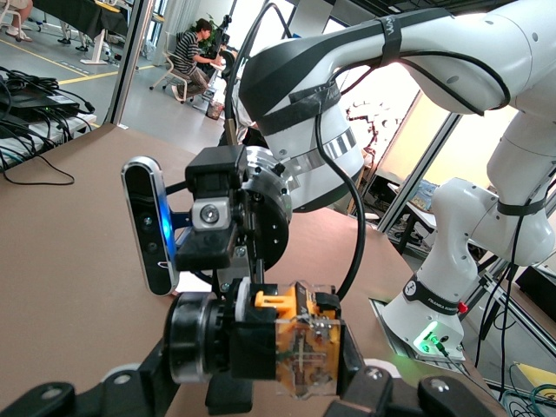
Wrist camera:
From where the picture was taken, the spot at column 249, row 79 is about 13.6 in away.
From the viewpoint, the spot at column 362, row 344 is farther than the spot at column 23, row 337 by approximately 11.8 in.
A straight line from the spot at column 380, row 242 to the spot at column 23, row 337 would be 47.1 in long.
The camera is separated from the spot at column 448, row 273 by 29.3 in.
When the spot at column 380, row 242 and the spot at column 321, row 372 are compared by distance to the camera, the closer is the spot at column 321, row 372.
